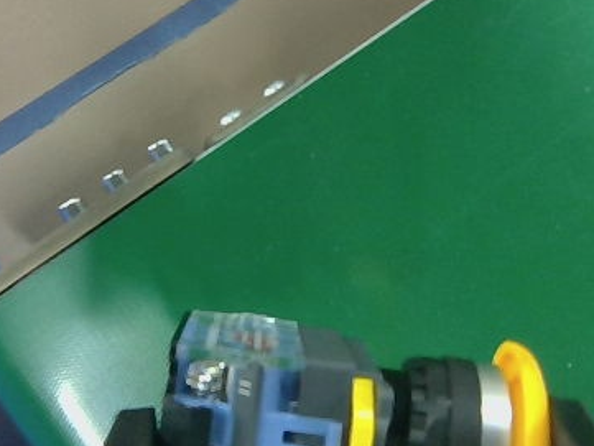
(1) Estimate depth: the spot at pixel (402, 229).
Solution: 21.4 cm
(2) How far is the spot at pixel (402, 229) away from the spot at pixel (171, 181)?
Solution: 6.5 cm
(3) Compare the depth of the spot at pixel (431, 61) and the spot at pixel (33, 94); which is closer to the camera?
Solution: The spot at pixel (431, 61)
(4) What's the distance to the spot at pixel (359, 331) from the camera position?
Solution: 21.4 cm
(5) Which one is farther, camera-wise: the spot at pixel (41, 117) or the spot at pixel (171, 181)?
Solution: The spot at pixel (41, 117)
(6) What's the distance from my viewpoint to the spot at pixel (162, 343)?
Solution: 20.7 cm
